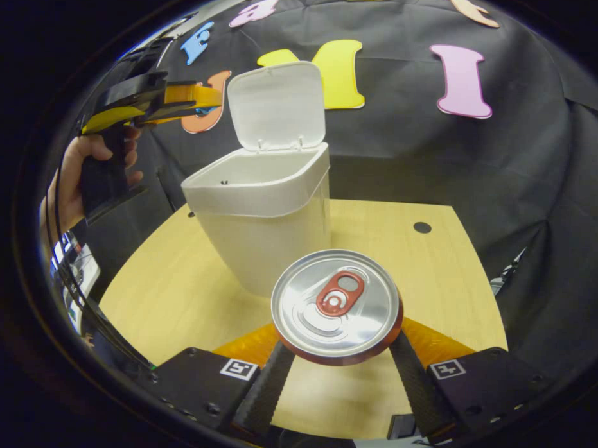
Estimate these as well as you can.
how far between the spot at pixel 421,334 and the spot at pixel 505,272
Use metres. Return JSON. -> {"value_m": 0.98}
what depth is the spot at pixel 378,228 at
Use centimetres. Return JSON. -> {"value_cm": 54}
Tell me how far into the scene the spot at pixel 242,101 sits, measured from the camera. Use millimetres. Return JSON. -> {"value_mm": 327}
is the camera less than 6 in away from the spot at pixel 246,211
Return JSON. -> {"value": false}
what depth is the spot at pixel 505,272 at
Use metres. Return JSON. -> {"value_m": 0.55}
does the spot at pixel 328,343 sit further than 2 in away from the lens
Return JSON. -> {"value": true}
